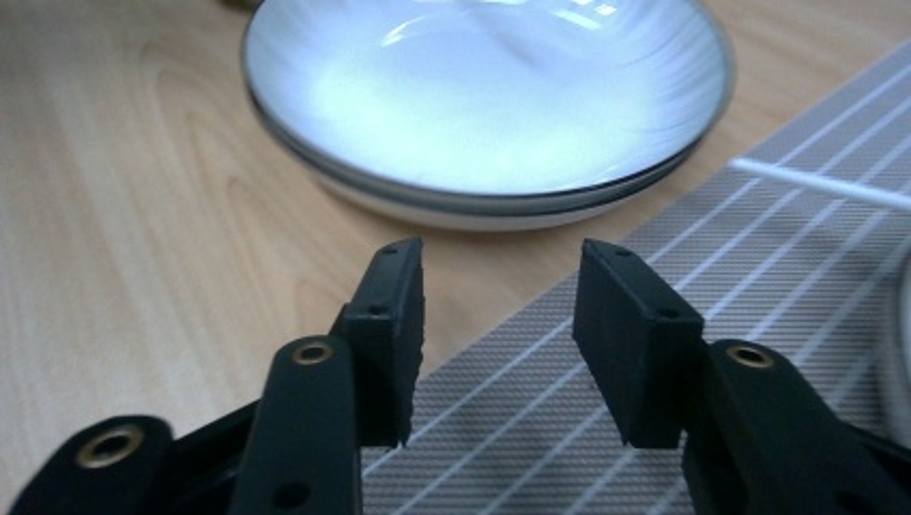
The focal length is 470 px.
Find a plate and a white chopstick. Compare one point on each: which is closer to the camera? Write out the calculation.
Plate: at (482, 114), depth ≈ 19.3 cm
White chopstick: at (826, 185), depth ≈ 13.6 cm
Compare the depths: 13.6 < 19.3
Closer: white chopstick
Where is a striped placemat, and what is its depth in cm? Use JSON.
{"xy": [778, 256], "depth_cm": 16.4}
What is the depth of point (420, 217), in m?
0.141
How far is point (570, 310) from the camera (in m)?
0.150
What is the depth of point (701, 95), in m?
0.166
